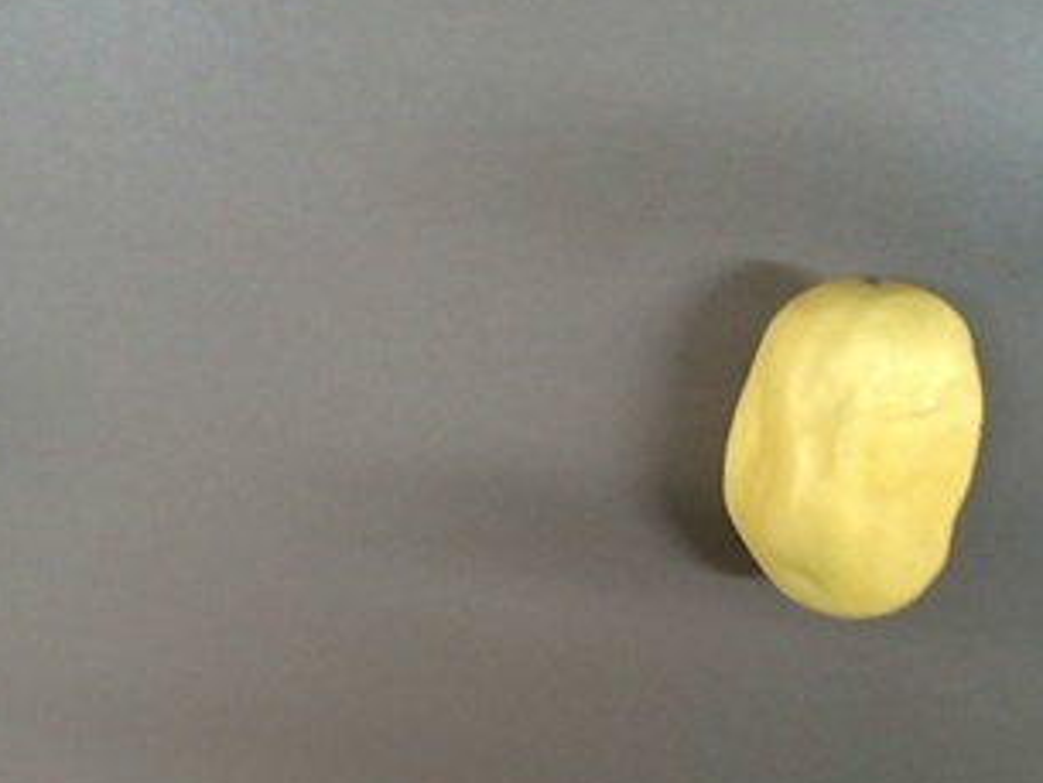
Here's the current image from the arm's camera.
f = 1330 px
> How long is it, the potato located at [853, 449], in centimeters? Reply in plain English.
Approximately 8.0 centimeters.
> Grasp planning: width of the potato located at [853, 449], in centimeters? Reply in plain English.
Something like 5.6 centimeters.
